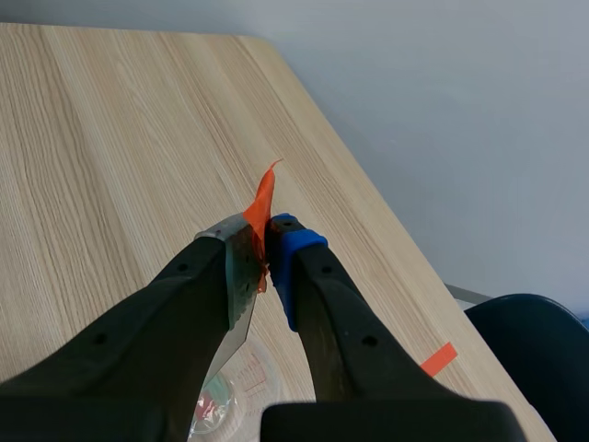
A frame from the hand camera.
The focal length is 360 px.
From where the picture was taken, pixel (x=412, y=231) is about 1.196 meters away.
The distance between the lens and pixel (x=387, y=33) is 0.701 meters.
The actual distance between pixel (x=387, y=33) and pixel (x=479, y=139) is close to 0.367 meters.
